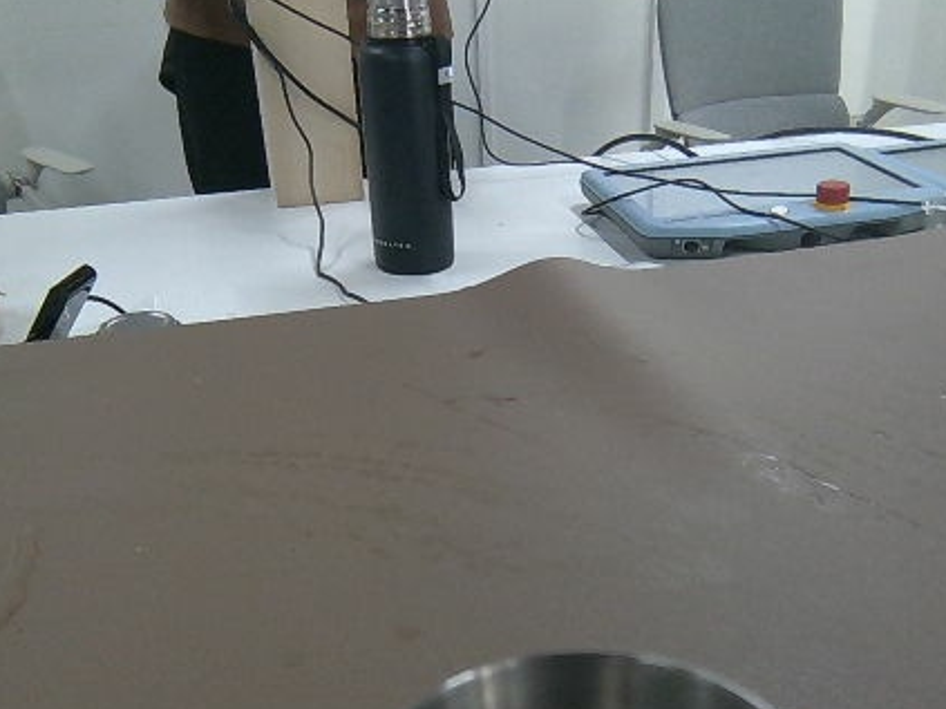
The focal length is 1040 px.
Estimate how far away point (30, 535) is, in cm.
35.7
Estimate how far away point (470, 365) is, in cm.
46.9
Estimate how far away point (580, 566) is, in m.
0.331
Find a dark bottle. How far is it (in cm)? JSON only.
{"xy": [405, 97], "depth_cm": 82.2}
